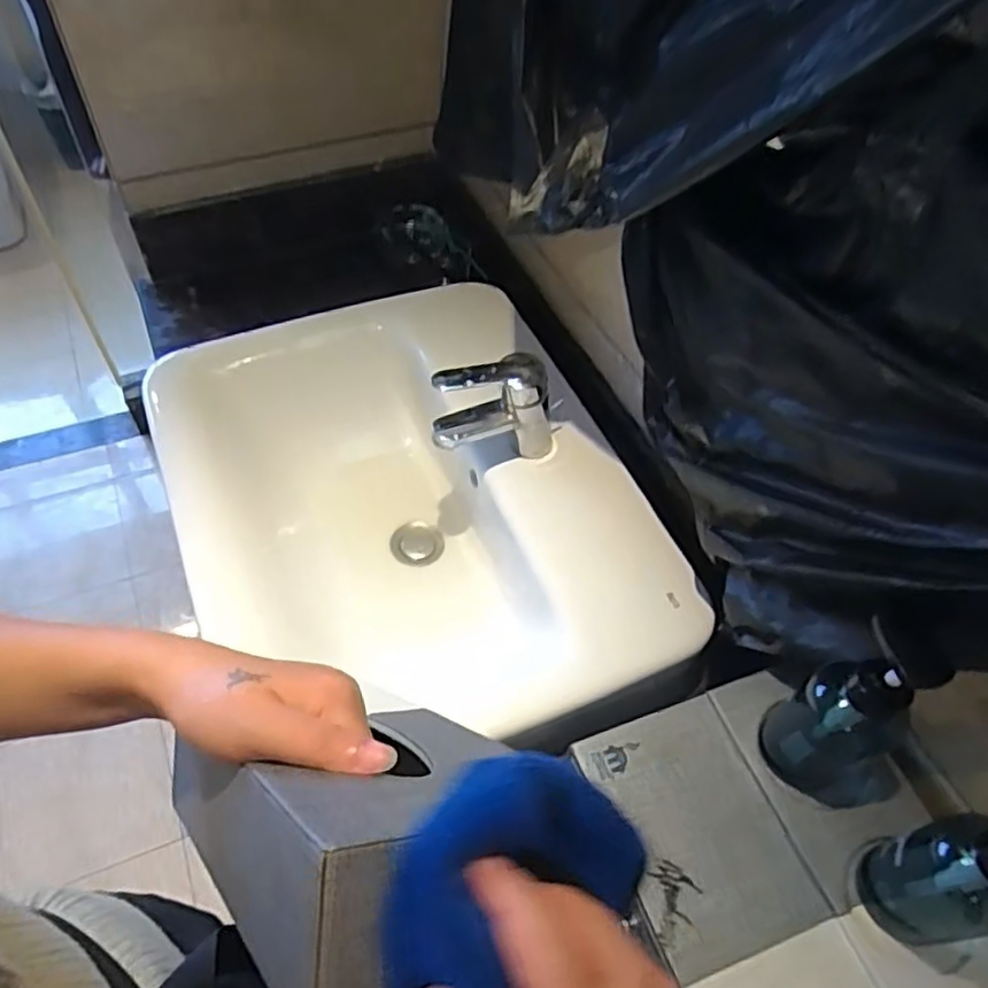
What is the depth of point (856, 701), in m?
0.459
